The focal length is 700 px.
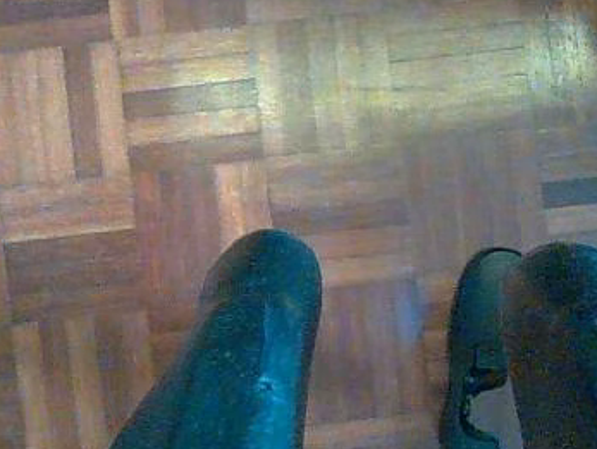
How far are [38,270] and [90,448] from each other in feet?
0.551

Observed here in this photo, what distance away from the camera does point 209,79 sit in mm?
644

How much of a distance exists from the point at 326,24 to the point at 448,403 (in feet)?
1.168

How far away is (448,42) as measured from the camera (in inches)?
24.52

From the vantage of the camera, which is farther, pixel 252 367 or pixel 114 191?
pixel 114 191

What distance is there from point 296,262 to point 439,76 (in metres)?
0.563

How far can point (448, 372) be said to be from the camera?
620 mm

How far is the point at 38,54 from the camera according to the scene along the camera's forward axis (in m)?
0.660

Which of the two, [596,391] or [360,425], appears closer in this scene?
[596,391]

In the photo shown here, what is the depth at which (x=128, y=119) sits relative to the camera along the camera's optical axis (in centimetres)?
65.1

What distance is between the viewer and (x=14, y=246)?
2.170 ft

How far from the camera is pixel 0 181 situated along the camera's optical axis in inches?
26.09

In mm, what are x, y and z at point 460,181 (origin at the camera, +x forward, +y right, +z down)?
(620, 145, -38)

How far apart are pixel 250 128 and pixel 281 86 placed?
0.046 m

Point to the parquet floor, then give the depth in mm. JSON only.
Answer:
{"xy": [64, 85], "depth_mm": 658}

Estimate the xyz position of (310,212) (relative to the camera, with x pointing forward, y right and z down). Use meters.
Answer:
(0.633, 0.011, -0.010)

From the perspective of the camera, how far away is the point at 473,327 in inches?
23.44
